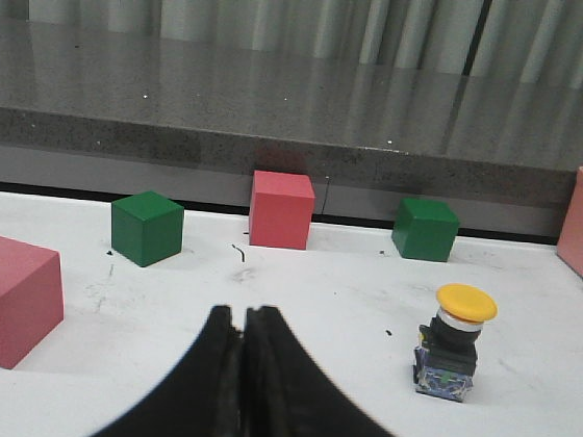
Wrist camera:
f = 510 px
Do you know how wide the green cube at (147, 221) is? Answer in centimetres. 6.3 cm.
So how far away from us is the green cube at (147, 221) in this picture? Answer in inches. 17.5 in.
